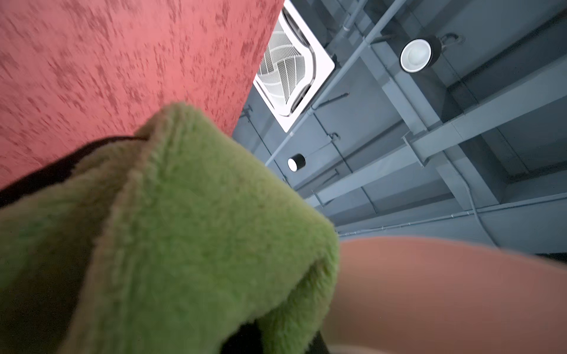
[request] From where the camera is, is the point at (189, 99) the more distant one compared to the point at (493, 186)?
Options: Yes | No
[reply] No
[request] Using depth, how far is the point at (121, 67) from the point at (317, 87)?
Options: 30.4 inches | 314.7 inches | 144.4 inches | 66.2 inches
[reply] 66.2 inches
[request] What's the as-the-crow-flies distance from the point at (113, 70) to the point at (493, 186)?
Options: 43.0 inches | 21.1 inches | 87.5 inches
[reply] 87.5 inches
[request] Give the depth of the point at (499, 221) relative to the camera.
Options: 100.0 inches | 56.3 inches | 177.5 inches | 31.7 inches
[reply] 56.3 inches
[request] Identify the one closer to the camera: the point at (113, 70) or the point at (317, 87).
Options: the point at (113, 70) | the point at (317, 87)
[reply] the point at (113, 70)
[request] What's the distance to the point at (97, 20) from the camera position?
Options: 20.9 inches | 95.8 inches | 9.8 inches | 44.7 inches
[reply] 9.8 inches
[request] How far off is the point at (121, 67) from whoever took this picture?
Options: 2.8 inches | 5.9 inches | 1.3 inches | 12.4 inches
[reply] 12.4 inches
